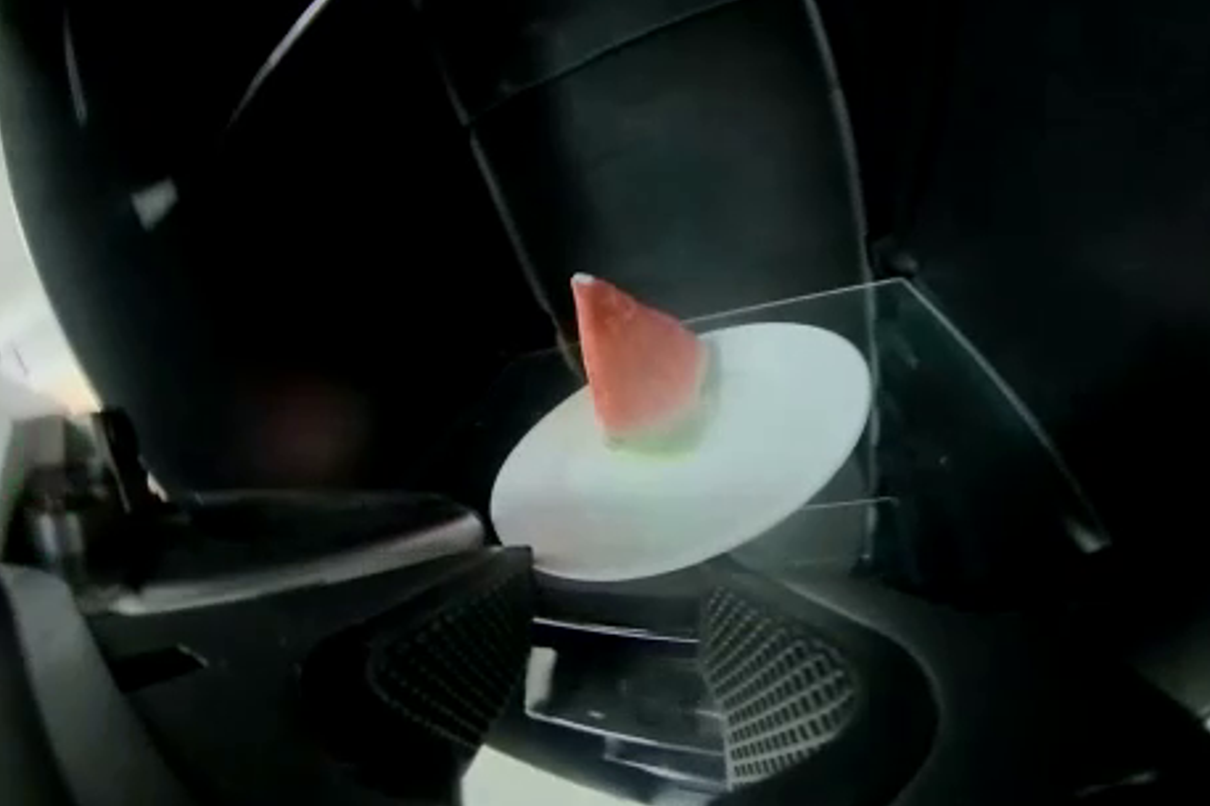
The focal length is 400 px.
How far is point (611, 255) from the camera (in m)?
0.331
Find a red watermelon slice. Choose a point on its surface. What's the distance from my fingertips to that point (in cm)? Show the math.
Where the fingertips would meet: at (591, 547), depth ≈ 10.7 cm
Red watermelon slice: at (648, 363), depth ≈ 14.7 cm
Ahead = object depth − fingertip depth = 14.7 − 10.7 = 4.0 cm
Right of the fingertips ≈ 1.9 cm
Down from the fingertips ≈ -5.2 cm
Straight-line distance = √(ahead² + right² + down²) = √(4.0² + 1.9² + (-5.2)²) = 6.8 cm
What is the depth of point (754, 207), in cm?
27.7
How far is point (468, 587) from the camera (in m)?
0.070
